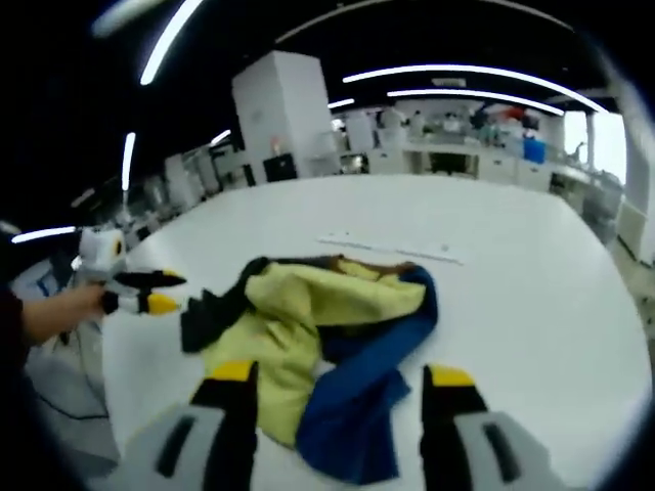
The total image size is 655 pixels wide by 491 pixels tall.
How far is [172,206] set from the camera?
13.532 feet

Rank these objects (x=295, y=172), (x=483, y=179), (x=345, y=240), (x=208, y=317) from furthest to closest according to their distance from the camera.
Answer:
1. (x=295, y=172)
2. (x=483, y=179)
3. (x=345, y=240)
4. (x=208, y=317)

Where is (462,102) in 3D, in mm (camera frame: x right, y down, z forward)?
(3379, -4361, 3753)

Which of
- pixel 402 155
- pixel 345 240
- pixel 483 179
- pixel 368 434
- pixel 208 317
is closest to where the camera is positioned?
pixel 368 434

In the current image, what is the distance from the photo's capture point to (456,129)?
3996 mm

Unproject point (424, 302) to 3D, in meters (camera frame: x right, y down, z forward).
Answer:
(0.100, 0.042, 0.228)

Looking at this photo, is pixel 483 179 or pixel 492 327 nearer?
pixel 492 327

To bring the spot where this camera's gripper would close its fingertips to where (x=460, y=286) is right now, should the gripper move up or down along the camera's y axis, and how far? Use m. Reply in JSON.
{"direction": "up", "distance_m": 0.026}

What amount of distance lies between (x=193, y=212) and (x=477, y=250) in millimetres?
1649

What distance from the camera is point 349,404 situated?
0.133 metres

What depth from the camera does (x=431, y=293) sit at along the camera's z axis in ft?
0.734

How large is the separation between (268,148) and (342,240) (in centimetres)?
274.8

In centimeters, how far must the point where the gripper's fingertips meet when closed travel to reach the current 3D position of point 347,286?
8.0

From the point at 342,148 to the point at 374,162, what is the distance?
51.9 centimetres

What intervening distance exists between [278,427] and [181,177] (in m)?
6.129

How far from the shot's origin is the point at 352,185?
2.660 feet

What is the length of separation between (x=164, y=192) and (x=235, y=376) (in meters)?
6.008

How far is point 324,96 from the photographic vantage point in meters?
2.546

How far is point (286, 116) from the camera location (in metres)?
2.148

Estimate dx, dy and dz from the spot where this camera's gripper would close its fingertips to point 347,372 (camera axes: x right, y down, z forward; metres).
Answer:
(-0.002, 0.026, 0.021)

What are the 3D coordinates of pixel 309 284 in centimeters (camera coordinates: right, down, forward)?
(-2.4, 1.8, 19.5)

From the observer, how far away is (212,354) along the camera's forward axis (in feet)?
0.780

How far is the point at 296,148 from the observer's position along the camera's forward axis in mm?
2400

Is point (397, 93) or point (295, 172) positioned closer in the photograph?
point (295, 172)

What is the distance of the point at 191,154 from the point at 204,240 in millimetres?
5662

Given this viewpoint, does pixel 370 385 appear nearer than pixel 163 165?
Yes

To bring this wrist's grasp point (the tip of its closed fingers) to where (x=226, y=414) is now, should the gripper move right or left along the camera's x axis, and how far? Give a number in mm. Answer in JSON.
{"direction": "left", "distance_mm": 50}
